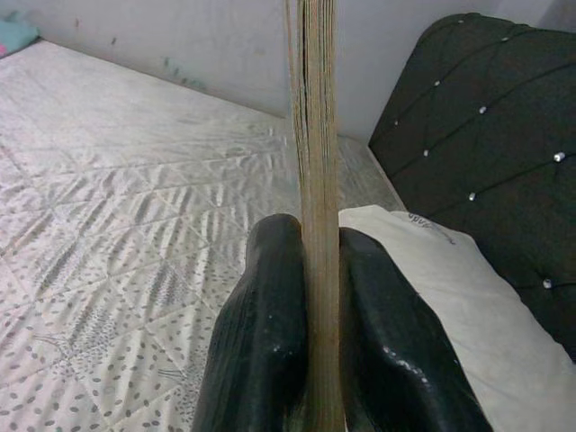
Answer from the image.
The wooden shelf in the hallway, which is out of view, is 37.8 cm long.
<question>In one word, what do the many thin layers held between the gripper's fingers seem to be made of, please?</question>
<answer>Paper</answer>
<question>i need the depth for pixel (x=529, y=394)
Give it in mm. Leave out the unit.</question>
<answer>440</answer>
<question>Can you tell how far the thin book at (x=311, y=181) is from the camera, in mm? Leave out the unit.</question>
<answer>82</answer>
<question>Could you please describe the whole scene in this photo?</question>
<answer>Two dark gripper fingers hold what looks like a book, seen edge-on, above a bed with a pale patterned cover. A white pillow lies on the right beside a dark, button-tufted headboard. A pale wall runs along the back, and a bit of teal can be seen in the top left corner.</answer>
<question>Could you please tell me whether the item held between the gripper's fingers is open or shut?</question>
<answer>It is shut.</answer>
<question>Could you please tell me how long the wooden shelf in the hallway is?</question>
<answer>The wooden shelf in the hallway is 37.8 cm long.</answer>
